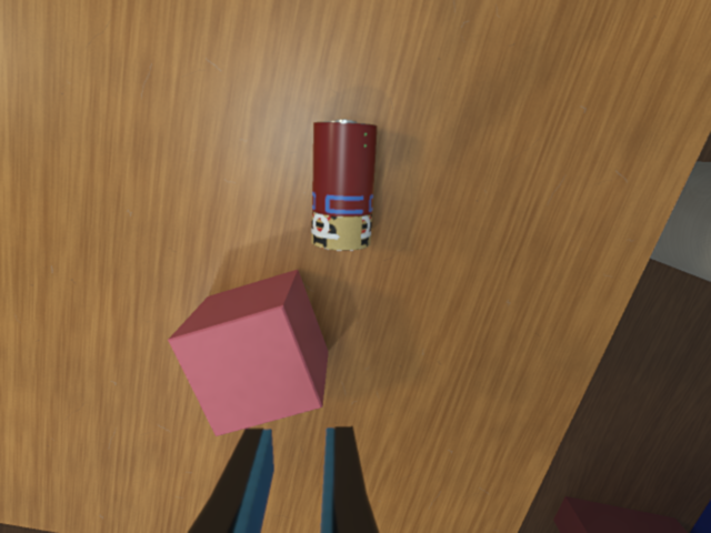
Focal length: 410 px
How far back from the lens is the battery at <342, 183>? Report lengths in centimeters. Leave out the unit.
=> 15.9
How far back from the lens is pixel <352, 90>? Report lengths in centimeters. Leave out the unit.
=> 17.3
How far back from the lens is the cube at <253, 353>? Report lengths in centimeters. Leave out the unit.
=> 15.7
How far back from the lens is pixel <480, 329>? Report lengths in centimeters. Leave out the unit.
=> 20.7
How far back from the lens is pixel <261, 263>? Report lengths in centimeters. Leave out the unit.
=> 19.5
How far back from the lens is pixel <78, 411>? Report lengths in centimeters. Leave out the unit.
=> 21.8
